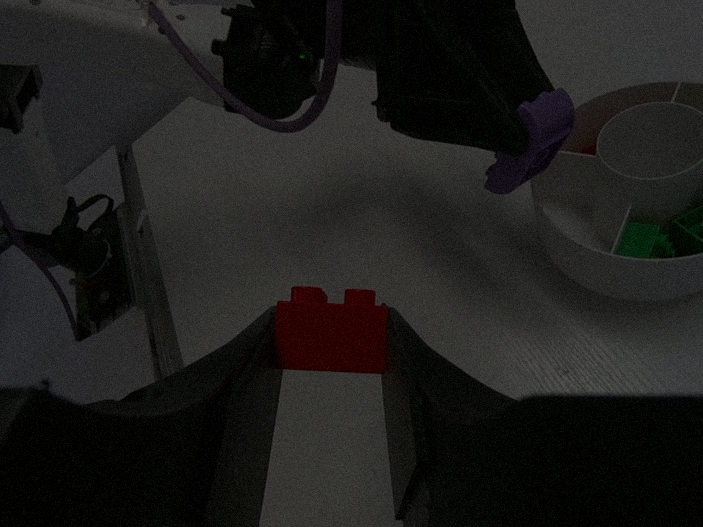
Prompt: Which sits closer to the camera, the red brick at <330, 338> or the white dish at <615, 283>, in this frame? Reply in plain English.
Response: The nearer one is the red brick.

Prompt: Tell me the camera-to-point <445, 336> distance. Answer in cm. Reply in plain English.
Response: Maybe 39 centimetres.

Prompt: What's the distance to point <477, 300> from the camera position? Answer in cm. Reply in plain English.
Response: Close to 40 centimetres.

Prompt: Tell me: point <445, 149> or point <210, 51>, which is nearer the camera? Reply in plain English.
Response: It's point <210, 51>.

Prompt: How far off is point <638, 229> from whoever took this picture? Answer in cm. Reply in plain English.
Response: Roughly 28 centimetres.

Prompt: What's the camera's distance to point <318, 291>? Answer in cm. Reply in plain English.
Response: About 13 centimetres.

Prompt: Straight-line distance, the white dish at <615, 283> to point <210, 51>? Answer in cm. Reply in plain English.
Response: Looks like 35 centimetres.

